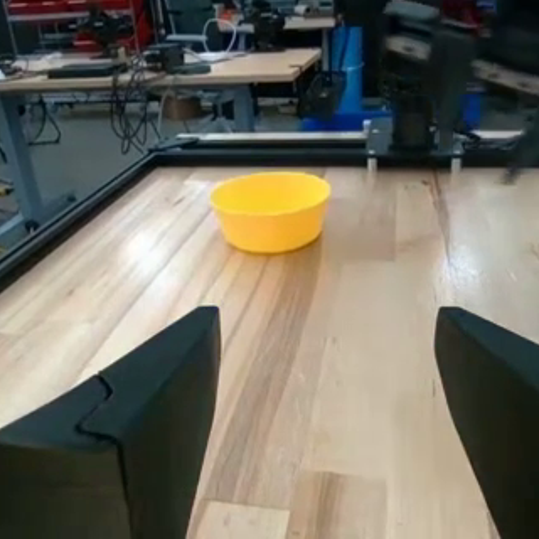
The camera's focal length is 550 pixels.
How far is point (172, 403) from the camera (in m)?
0.075
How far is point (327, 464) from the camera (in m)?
0.296
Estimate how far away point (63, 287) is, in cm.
49.7
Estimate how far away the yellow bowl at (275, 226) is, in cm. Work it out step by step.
True size ≈ 10.5 cm
Edges: (216, 213), (324, 213)
Size in the image = 324 − 216 = 108 px
Distance from the camera = focal length × true size / size in the image = 550 × 10.5 / 108 = 53.5 cm
